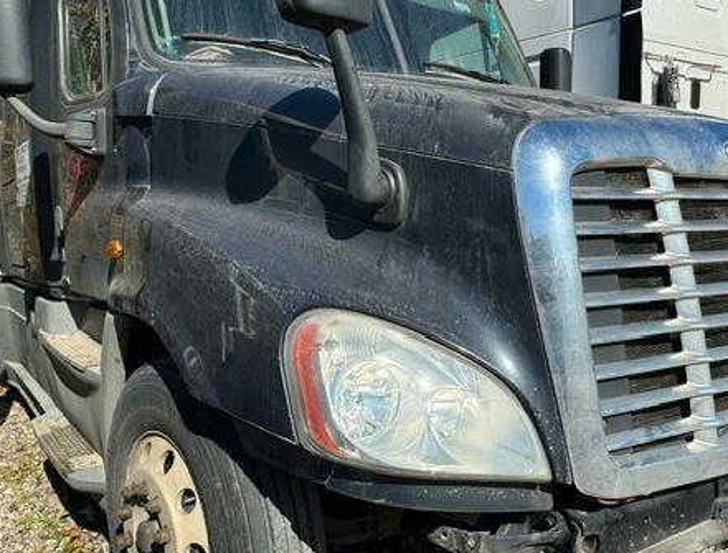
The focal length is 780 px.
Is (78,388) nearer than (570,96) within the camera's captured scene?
No

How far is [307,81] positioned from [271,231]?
489mm

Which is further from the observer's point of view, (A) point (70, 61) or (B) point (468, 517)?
(A) point (70, 61)

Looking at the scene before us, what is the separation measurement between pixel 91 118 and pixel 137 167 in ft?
1.38

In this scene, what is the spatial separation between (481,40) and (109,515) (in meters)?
2.67

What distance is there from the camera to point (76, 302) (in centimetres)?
387

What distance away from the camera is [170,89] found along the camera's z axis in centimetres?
272

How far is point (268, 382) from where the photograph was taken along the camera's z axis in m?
1.94

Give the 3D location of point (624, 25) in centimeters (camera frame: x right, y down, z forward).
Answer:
(174, -167, 508)

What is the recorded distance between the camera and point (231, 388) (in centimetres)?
206

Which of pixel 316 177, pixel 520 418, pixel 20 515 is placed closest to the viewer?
pixel 520 418

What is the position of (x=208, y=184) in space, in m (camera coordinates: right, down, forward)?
(-0.50, -0.30, 2.55)

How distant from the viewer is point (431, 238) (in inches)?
75.3

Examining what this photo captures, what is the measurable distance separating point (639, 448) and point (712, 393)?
0.90ft

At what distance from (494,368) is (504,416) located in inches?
4.4

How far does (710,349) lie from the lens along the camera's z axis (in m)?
2.03

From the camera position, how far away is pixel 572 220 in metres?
1.78

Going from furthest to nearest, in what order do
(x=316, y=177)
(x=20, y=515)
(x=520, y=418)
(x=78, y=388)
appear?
(x=20, y=515) > (x=78, y=388) > (x=316, y=177) > (x=520, y=418)

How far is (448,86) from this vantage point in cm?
240

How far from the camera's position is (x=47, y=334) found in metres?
3.97

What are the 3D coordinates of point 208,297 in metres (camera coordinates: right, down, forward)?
(-0.43, 0.06, 2.21)

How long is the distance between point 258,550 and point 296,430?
19.7 inches
